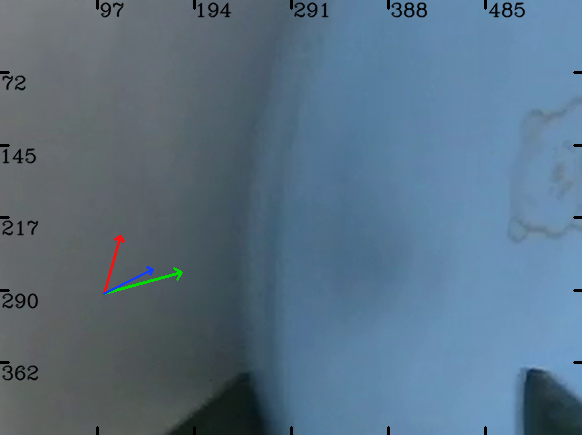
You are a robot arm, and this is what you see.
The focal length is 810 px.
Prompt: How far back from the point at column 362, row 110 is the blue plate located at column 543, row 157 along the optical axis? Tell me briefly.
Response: About 1.1 inches.

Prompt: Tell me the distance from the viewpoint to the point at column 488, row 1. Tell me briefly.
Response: Depth: 5.7 inches.

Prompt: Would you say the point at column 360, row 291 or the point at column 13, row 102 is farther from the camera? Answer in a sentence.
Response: The point at column 360, row 291 is the more distant one.

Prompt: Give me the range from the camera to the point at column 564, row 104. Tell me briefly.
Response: Depth: 6.5 inches.

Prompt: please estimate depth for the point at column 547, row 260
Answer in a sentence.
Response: I'd estimate 7.0 inches.

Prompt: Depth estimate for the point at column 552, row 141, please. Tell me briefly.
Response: Around 6.5 inches.

